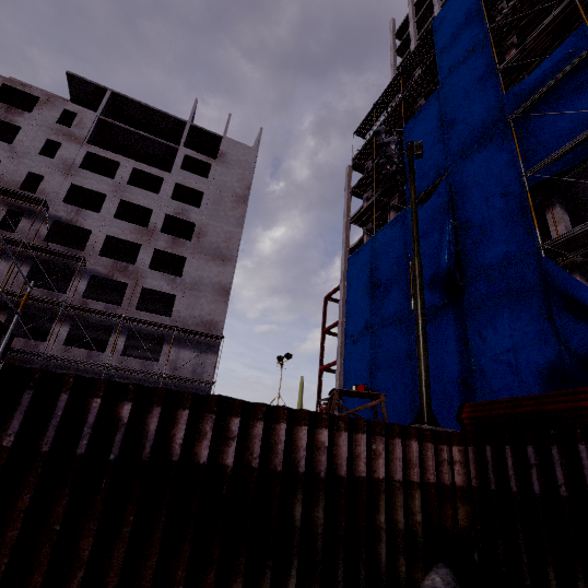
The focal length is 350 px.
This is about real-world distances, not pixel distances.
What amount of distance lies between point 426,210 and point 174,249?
74.8ft

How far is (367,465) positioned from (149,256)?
2949 cm

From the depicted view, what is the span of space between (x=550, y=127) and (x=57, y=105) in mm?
40081

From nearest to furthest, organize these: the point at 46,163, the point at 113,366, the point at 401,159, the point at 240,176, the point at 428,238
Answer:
the point at 401,159 < the point at 428,238 < the point at 113,366 < the point at 46,163 < the point at 240,176

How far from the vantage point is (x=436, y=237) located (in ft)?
66.4

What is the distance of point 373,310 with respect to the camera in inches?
989

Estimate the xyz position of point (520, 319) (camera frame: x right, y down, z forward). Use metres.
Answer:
(9.56, 1.09, 14.32)

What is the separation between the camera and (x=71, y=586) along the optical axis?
5186 mm

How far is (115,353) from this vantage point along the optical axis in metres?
28.2

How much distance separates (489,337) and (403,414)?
672cm

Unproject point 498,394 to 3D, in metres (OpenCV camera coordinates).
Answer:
(8.67, 4.23, 14.34)

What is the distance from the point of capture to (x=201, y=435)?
6663 millimetres

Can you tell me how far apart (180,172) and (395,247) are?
24.4 metres

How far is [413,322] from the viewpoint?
812 inches

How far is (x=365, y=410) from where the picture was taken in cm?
2282

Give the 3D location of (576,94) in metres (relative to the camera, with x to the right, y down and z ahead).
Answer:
(12.51, -8.80, 15.14)

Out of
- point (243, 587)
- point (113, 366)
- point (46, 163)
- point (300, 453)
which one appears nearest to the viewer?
point (243, 587)

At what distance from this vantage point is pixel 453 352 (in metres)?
17.2

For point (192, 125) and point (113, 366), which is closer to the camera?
point (113, 366)

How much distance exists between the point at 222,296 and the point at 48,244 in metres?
14.5

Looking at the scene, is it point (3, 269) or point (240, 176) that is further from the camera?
point (240, 176)

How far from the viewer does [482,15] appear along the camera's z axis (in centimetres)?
2225

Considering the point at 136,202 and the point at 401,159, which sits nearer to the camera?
the point at 401,159
